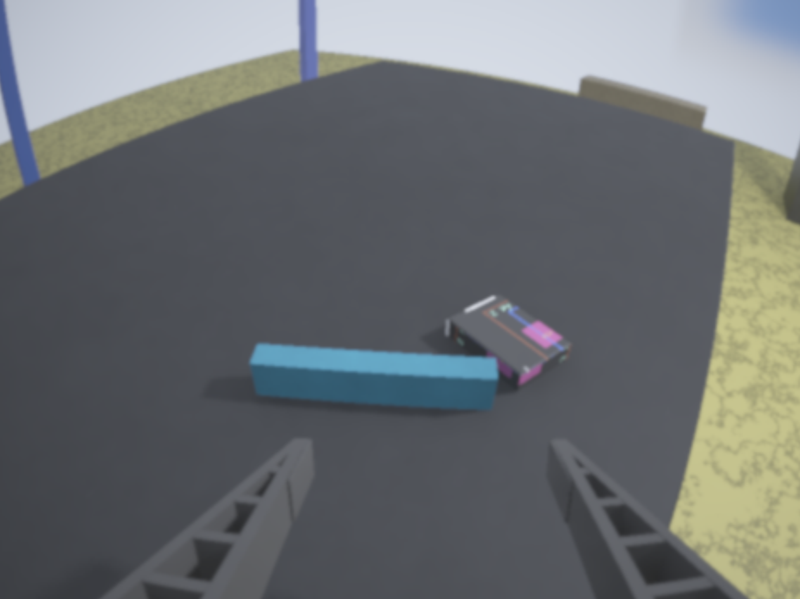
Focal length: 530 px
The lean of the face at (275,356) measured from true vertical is 89 deg.
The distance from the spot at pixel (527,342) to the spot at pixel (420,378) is 3 inches.
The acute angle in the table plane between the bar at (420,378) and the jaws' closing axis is 1 deg.
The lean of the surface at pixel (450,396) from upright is 0 deg.
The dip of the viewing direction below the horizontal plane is 36 deg.
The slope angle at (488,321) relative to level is 0 deg.
